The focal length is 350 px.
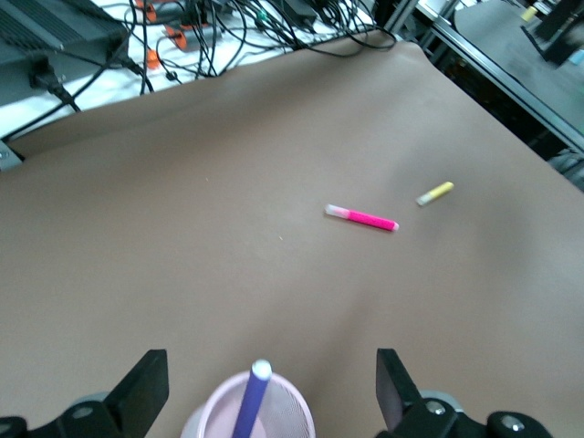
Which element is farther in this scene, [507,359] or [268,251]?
[507,359]

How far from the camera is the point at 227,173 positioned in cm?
51.0

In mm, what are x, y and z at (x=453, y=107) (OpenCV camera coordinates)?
(464, -337, 1024)

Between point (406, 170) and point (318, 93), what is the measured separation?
24.3cm

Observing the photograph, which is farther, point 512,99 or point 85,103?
point 512,99

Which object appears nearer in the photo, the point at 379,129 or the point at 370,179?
the point at 370,179

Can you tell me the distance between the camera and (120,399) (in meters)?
0.11

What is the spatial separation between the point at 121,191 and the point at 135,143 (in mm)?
82

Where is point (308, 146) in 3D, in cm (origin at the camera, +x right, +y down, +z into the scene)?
(2.5, -13.6, 62.8)

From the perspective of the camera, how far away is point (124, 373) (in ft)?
1.05

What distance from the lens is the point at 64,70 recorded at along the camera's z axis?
0.46 meters

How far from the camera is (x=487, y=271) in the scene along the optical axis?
25.37 inches

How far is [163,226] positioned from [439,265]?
442mm

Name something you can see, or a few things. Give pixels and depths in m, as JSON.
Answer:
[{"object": "holder", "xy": [292, 411], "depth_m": 0.302}, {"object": "yellow pen", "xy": [436, 192], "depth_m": 0.714}]

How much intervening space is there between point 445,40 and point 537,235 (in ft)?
3.68

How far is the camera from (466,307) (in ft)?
1.86

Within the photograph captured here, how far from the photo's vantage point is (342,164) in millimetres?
638

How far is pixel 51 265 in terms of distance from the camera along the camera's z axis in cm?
34.5
